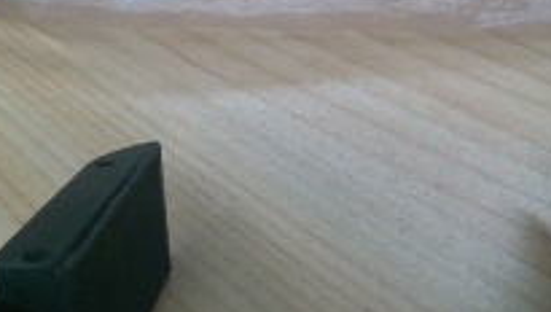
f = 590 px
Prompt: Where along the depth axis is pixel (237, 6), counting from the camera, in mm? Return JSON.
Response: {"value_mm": 133}

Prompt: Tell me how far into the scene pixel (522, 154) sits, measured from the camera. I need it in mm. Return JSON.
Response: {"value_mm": 111}

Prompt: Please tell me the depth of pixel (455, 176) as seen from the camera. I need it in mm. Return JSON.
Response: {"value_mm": 110}

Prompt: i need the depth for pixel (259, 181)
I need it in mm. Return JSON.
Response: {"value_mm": 112}

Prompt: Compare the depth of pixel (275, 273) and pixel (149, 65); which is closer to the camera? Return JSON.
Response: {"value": "pixel (275, 273)"}

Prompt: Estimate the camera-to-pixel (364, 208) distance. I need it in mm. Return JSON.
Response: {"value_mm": 108}

